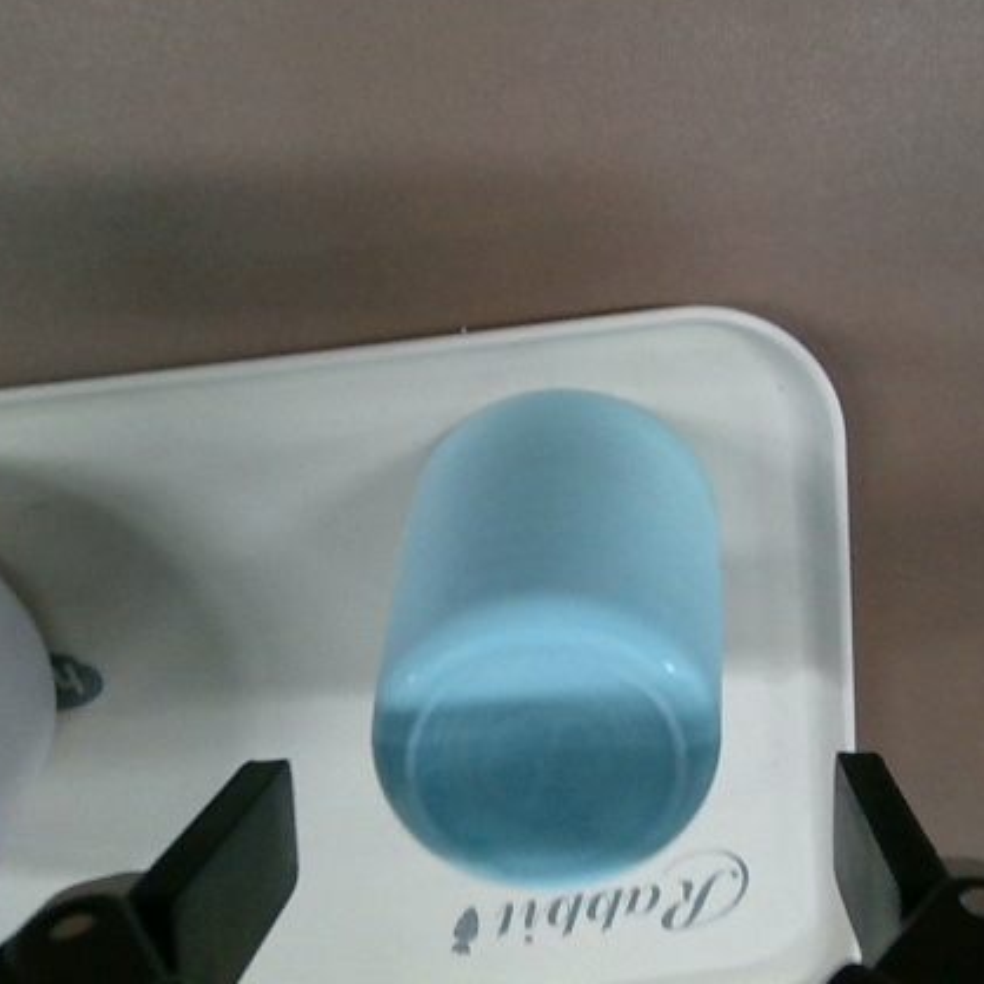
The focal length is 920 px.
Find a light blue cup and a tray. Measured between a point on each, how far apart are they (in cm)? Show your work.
Light blue cup: at (554, 655), depth: about 13.5 cm
Tray: at (191, 526), depth: about 21.6 cm
Gap in the image plane: about 9.3 cm
Depth gap = 21.6 - 13.5 = 8.1 cm
Total distance = sqrt(gap in the image plane^2 + depth gap^2) = sqrt(9.3^2 + 8.1^2) = 12.3 cm
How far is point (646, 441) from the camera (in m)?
0.201
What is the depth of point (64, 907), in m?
0.104
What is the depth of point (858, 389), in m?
0.217
